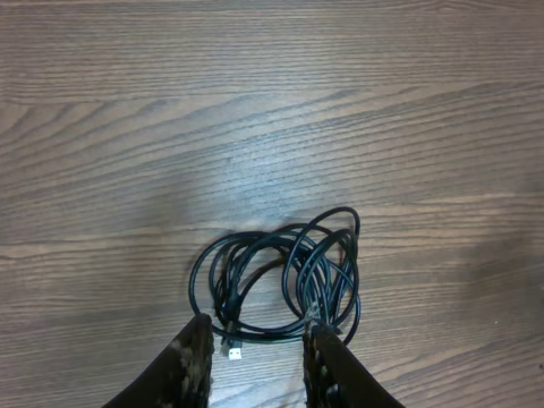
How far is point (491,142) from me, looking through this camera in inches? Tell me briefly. 15.9 inches or so.
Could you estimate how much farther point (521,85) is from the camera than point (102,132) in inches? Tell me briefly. Estimated 2.9 inches.
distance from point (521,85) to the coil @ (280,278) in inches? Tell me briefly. Roughly 13.4 inches.
